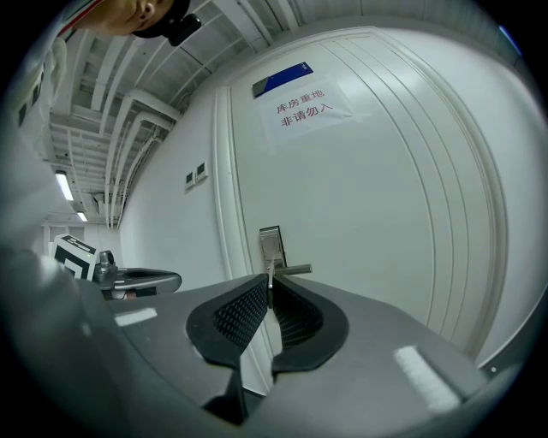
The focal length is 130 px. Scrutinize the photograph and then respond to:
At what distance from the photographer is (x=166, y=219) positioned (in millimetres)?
746

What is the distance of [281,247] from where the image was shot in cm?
37.5

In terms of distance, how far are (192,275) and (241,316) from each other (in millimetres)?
719

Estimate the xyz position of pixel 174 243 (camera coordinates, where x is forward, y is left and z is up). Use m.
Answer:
(0.683, 0.624, -0.170)

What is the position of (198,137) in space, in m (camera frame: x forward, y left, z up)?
(0.620, 0.441, 0.461)

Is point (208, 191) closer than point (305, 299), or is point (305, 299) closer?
point (305, 299)

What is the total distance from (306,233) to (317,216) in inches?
2.27

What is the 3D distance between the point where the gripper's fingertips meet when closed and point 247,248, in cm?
34.9

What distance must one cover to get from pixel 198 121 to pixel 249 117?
1.529 ft

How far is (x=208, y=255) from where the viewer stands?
0.528 metres

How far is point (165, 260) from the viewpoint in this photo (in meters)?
0.754

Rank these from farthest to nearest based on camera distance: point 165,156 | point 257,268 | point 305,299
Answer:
1. point 165,156
2. point 257,268
3. point 305,299

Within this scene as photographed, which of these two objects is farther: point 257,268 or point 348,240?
point 257,268

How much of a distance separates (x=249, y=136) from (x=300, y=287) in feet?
1.743

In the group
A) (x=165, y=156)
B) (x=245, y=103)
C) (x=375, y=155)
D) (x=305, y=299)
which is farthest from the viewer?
(x=165, y=156)

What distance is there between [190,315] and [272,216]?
360 mm

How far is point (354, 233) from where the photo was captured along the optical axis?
11.79 inches

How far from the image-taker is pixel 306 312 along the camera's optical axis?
0.060m

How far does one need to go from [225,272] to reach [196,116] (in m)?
0.978

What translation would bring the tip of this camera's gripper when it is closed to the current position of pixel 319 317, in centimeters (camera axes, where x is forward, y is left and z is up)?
(-5.7, -2.9, 0.5)

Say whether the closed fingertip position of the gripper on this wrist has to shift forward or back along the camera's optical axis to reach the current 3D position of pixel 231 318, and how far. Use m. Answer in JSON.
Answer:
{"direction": "back", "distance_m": 0.048}

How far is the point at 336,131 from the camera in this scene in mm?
321

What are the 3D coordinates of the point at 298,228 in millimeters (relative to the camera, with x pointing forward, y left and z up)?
(364, -70, -36)

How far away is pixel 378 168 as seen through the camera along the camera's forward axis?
0.275 meters

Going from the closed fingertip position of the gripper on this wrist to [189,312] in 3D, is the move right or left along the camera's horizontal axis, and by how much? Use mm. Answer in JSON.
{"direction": "left", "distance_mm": 33}

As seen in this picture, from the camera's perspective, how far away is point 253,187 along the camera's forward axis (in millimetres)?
435
